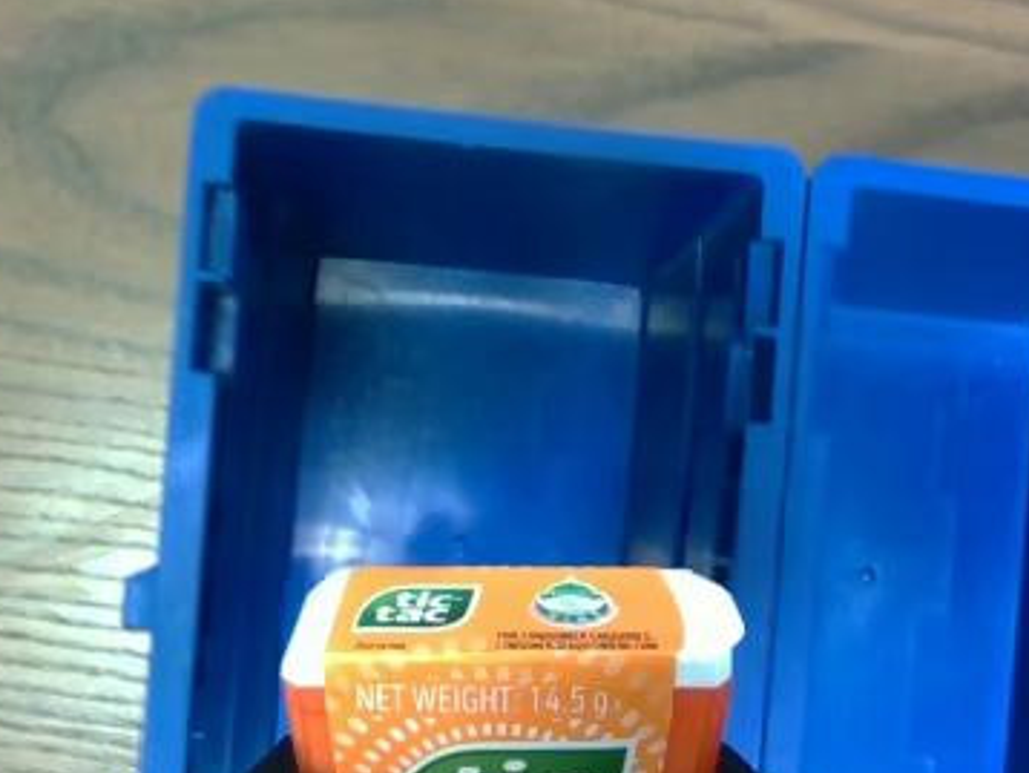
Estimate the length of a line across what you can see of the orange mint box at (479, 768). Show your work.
True size ≈ 3.2 cm
Edges: (300, 768), (711, 768)
Size in pixels = 711 - 300 = 411 px
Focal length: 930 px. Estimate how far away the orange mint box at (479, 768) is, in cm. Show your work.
Depth = focal length × true size / size in pixels = 930 × 3.2 / 411 = 7.2 cm
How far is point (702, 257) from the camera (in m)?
0.18
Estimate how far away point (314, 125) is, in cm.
14.4
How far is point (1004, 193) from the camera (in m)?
0.15
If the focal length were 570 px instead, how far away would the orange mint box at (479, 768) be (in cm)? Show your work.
Depth = focal length × true size / size in pixels = 570 × 3.2 / 411 = 4.4 cm
